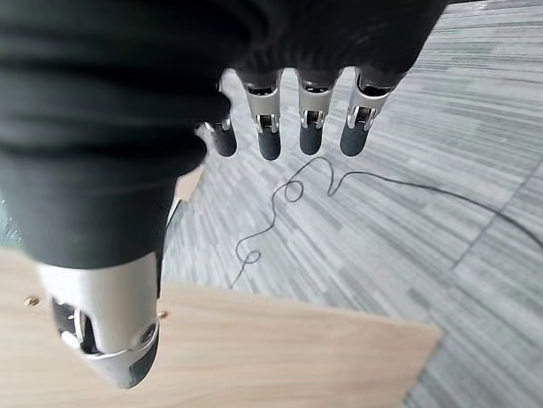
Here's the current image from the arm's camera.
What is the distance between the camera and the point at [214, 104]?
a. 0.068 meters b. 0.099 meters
a
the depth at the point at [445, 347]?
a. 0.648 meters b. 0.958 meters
a
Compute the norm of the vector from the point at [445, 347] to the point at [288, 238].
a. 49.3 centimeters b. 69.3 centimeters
b
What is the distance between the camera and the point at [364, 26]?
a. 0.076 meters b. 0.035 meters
a
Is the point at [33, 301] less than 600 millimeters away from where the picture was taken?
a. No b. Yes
b
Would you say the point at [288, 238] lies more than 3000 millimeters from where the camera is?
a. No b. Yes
a
